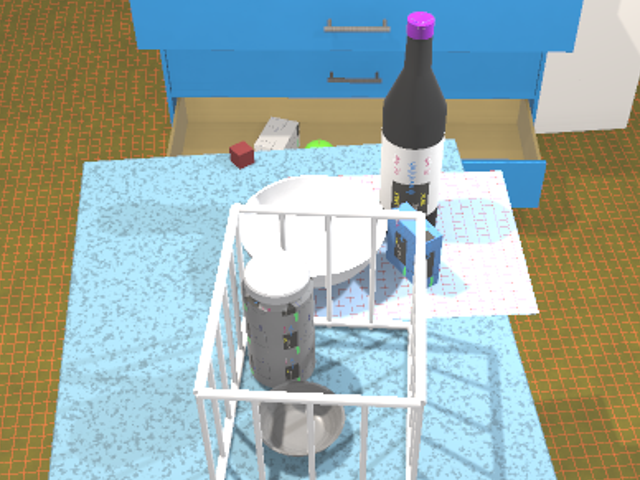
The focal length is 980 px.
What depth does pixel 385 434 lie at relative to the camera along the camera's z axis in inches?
41.45

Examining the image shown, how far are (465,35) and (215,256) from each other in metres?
0.886

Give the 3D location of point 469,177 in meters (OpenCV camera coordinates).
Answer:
(0.207, -0.087, 1.363)

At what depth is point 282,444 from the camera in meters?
1.041

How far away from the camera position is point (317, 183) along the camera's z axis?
1.274m

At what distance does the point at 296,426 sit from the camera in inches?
41.65

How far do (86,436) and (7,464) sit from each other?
1.012 meters

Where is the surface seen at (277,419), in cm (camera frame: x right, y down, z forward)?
(-4.6, 19.6, 106.4)

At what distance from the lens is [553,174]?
8.534ft

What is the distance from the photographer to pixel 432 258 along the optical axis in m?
1.176

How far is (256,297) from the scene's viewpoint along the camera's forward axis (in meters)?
1.004

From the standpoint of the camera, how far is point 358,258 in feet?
4.042

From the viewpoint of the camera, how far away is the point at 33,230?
8.095ft

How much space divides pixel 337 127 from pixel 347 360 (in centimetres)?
142.7

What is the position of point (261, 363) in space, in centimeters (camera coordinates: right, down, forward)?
(-6.4, 13.5, 107.2)

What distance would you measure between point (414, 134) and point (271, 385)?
1.097ft
